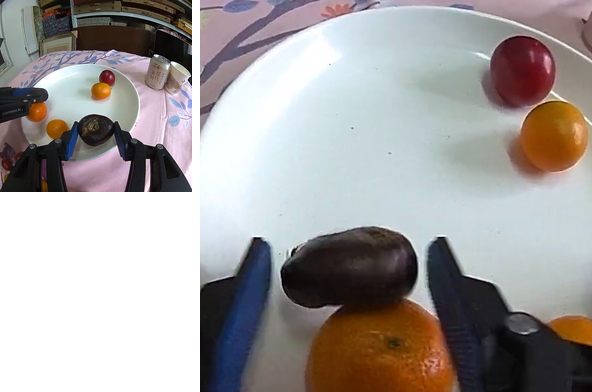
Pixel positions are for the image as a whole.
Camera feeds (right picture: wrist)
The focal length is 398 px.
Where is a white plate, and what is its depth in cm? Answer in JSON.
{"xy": [354, 124], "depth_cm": 20.4}
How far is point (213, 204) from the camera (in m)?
0.146
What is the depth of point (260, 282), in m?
0.101
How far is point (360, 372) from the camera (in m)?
0.098
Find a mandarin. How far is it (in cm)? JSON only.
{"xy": [379, 371], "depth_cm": 9.7}
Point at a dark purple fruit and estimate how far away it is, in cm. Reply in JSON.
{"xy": [350, 266], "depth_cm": 10.2}
